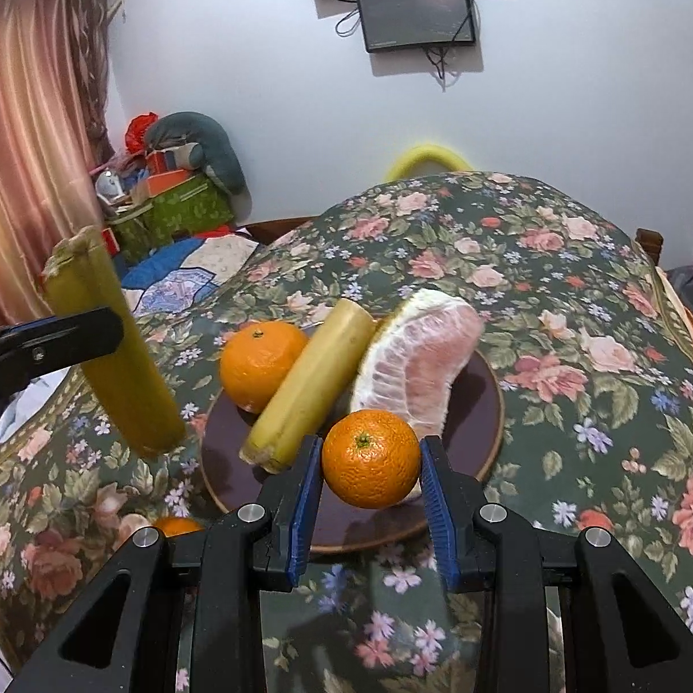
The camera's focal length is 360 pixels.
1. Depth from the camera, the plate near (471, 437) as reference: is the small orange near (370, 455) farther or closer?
closer
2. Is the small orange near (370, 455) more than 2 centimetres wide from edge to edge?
yes
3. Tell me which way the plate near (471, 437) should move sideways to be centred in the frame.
left
